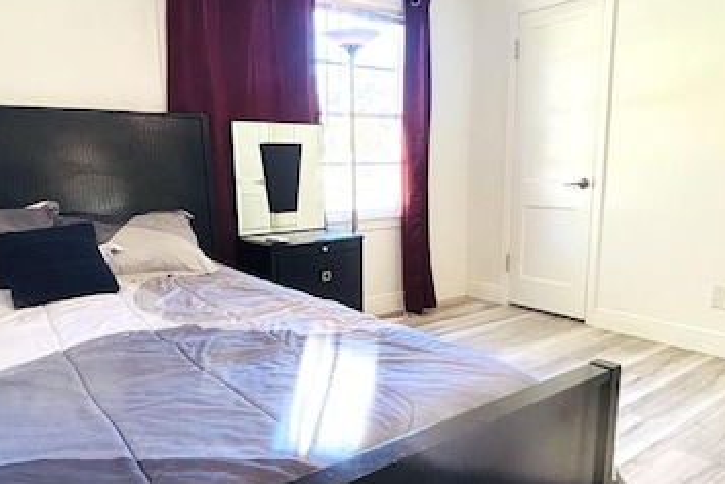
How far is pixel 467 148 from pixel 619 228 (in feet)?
4.40

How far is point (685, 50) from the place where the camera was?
136 inches

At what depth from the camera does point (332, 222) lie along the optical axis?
3.95 meters

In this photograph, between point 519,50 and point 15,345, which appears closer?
point 15,345

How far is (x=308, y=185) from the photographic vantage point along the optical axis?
3.64m

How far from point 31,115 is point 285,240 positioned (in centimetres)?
129

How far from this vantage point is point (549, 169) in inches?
164

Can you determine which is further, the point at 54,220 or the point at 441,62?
the point at 441,62

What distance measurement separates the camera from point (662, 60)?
11.7 ft

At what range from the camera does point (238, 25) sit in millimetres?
3288

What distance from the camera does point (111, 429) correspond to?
3.35ft

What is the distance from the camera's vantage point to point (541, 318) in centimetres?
413

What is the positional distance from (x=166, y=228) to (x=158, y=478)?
6.40 feet

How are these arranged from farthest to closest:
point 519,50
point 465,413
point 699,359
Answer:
point 519,50 > point 699,359 > point 465,413

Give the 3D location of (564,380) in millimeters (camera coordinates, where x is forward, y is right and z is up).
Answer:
(1272, 434, -303)

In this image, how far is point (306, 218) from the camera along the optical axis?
3629mm

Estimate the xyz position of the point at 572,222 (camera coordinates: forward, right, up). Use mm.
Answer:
(4069, 1394, 106)

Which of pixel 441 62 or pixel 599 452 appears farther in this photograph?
pixel 441 62

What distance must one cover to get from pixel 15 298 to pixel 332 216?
89.4 inches

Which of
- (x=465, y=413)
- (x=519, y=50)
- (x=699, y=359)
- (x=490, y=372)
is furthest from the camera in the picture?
(x=519, y=50)

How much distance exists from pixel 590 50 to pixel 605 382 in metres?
3.08

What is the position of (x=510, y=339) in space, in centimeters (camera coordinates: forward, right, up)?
(364, 91, -61)

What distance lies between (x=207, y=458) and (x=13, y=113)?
7.36ft
